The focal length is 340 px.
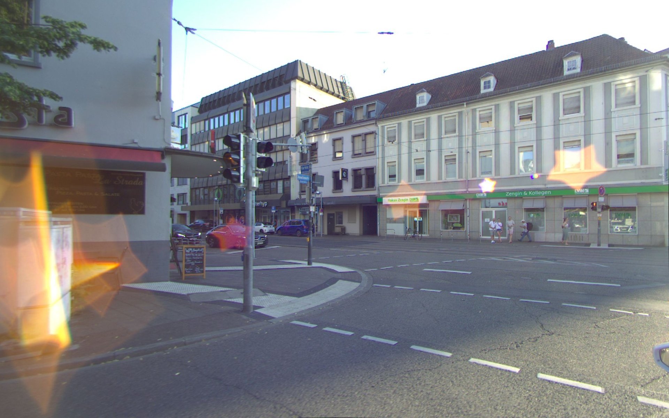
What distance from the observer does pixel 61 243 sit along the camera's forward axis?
5015mm

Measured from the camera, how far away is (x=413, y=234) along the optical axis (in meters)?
28.5

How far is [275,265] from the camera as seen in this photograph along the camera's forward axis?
37.2 ft

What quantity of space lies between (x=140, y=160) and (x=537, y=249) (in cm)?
1652

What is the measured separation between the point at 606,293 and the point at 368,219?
30.1 m

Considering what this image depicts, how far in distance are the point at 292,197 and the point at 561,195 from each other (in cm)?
2734

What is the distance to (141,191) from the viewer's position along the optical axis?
27.4 feet

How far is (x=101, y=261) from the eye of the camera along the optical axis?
789cm

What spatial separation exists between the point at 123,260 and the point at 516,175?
2668cm

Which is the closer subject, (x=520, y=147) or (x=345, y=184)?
(x=520, y=147)

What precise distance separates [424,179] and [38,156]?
1121 inches

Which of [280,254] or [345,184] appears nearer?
[280,254]

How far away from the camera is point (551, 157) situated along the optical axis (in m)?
25.1

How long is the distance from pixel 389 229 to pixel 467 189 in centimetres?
816

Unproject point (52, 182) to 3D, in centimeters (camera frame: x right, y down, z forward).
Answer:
(-622, -61, 750)

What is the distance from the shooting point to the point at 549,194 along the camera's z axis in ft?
82.5

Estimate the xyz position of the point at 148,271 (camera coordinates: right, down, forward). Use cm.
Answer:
(-461, 142, 838)

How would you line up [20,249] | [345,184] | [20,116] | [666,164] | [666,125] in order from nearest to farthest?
[20,249] → [20,116] → [666,164] → [666,125] → [345,184]

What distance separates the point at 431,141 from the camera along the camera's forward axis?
101 ft

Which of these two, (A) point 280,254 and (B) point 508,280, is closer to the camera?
(B) point 508,280

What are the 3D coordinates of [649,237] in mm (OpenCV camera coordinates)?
(19875, 1573, 21812)

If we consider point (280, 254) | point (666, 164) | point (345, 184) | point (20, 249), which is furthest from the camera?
point (345, 184)

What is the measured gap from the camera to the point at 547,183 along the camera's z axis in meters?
25.2
